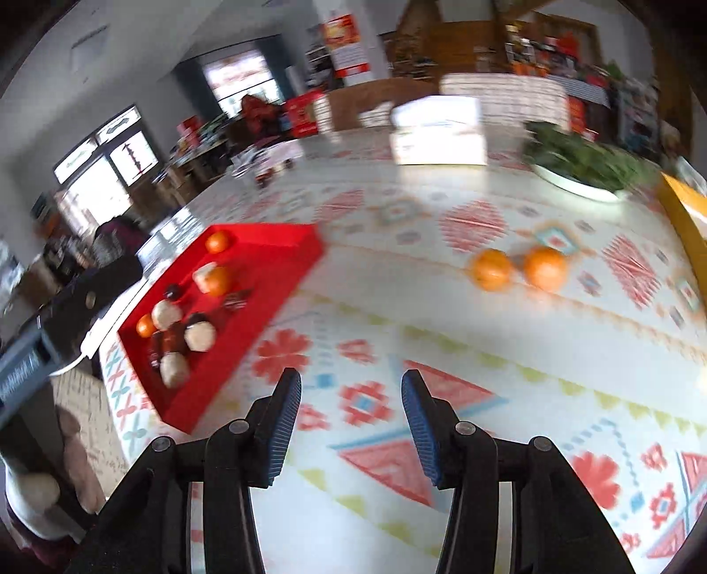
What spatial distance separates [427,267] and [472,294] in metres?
0.050

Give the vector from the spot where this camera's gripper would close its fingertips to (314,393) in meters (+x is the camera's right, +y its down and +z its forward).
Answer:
(-0.026, 0.026, 0.056)

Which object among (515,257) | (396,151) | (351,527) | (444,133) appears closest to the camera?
(351,527)

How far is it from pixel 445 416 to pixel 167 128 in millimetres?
5808

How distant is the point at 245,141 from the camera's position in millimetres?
2934

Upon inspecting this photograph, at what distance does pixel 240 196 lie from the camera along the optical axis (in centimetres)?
54.8

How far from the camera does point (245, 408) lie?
19.2 cm

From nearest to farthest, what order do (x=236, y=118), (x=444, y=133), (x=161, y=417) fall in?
(x=161, y=417)
(x=444, y=133)
(x=236, y=118)

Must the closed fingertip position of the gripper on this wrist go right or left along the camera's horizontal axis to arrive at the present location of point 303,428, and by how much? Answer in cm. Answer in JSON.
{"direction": "left", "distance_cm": 3.2}

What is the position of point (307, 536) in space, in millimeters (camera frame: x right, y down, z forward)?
(-25, 139, 117)

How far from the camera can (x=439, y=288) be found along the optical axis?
211 mm

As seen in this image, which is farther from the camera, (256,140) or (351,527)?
(256,140)

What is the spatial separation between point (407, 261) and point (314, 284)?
91 mm

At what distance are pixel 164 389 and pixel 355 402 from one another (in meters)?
0.206

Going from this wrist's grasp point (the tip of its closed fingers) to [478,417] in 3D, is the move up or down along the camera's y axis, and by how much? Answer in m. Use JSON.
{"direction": "down", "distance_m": 0.030}

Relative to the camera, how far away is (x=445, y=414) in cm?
8.3

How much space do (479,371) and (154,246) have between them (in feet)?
2.552

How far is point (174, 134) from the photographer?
3.549 metres

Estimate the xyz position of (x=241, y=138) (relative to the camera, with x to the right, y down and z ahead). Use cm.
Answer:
(-141.9, -218.9, 288.6)

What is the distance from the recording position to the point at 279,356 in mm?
216

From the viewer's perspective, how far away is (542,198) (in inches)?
9.76

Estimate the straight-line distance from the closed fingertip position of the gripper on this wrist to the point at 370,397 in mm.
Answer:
50

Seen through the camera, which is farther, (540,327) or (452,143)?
(452,143)

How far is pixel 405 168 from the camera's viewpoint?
38.4 cm

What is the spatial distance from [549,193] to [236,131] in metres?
3.758

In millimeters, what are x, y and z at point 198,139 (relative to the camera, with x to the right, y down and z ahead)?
(-2279, -2508, 3077)

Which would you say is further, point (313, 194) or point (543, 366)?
point (313, 194)
